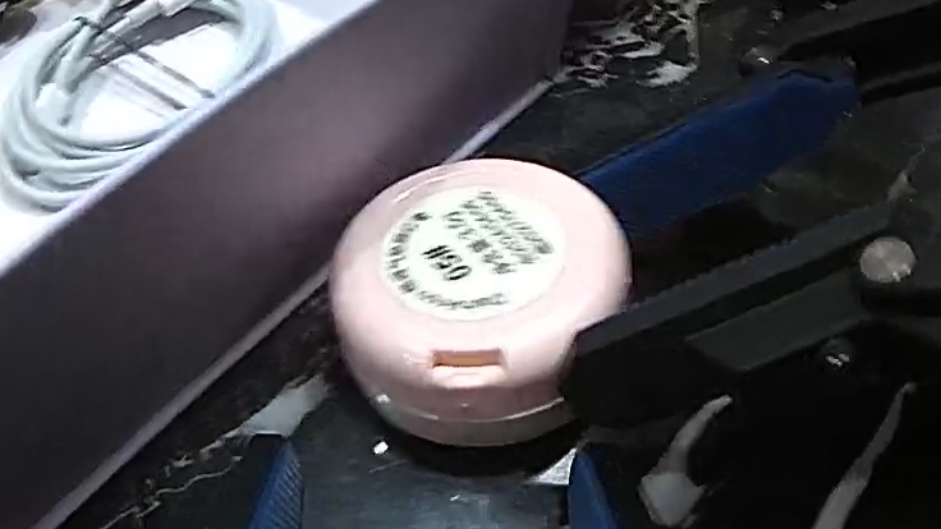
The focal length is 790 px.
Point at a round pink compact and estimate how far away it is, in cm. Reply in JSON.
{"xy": [468, 277], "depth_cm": 11.9}
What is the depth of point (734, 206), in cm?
16.3
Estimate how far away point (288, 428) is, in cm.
13.1
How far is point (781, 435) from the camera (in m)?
0.131
